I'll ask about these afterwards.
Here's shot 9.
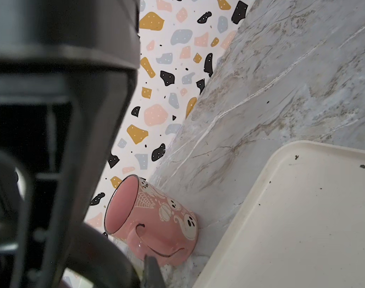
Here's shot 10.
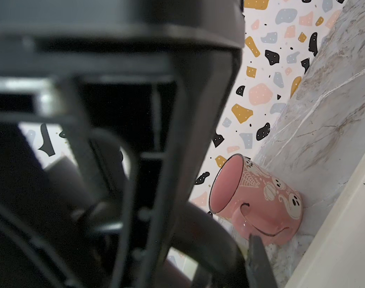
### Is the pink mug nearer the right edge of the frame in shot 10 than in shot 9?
yes

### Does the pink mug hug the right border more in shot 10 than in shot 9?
yes

